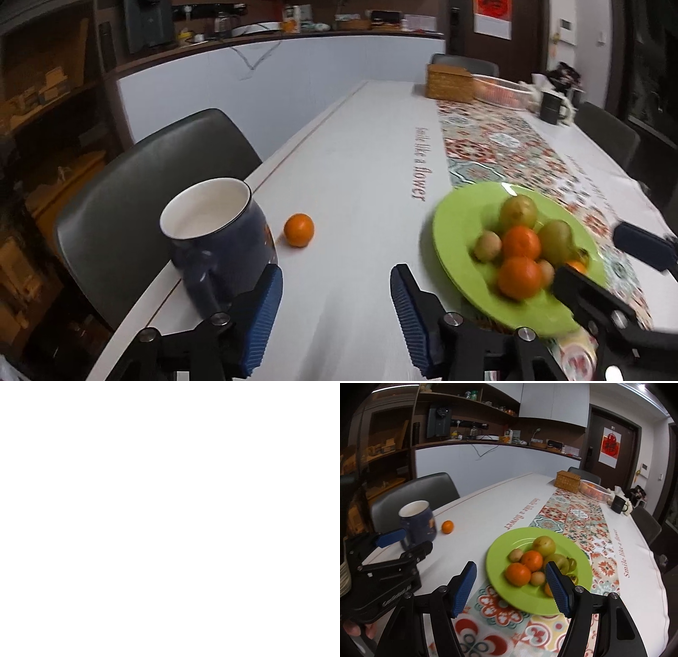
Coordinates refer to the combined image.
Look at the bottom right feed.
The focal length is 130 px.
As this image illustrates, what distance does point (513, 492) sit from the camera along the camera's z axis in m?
0.592

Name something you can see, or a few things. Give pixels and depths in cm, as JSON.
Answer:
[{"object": "black mug", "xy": [619, 504], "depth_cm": 58.6}, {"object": "wicker box", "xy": [568, 482], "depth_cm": 72.3}, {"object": "green plate", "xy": [509, 543], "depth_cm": 28.4}, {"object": "small loose orange", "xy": [448, 527], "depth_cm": 29.5}, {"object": "dark blue mug", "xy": [417, 524], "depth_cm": 22.1}]

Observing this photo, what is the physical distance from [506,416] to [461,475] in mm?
1433

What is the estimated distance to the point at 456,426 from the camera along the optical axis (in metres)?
1.038

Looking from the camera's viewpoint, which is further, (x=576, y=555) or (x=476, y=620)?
(x=576, y=555)

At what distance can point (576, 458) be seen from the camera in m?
1.465

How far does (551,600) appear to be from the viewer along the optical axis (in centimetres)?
18.3

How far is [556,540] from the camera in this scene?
1.011 feet

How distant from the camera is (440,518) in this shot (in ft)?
1.178

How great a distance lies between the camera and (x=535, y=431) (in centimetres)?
170.0

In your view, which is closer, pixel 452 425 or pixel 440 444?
pixel 440 444

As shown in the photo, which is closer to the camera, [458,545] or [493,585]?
[493,585]

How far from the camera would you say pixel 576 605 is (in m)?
0.065

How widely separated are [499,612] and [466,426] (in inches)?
68.41

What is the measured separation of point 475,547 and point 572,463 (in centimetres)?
179.9

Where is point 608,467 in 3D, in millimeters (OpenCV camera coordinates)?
(1637, -1024, 1556)

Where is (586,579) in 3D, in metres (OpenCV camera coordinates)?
(0.149, 0.101, 0.212)

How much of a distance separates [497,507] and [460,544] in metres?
0.212
